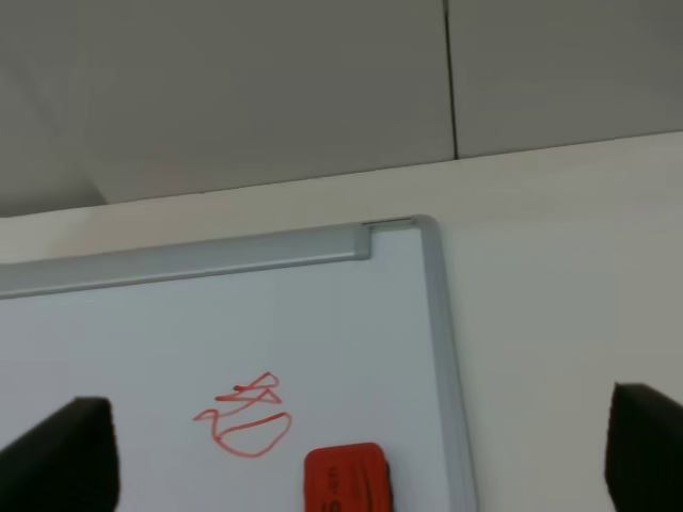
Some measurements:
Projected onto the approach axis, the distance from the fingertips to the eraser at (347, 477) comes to 0.244 meters.
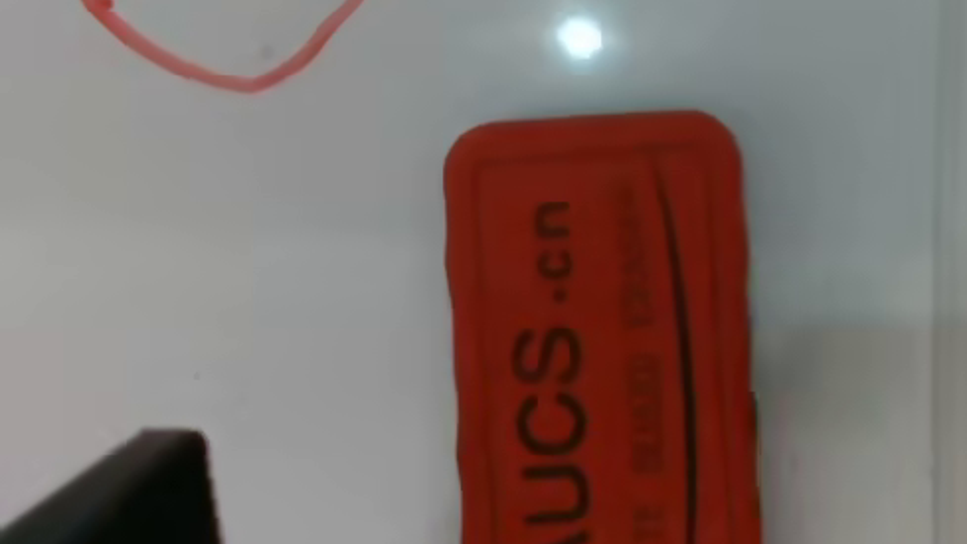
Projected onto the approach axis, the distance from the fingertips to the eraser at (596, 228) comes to 0.107 meters.
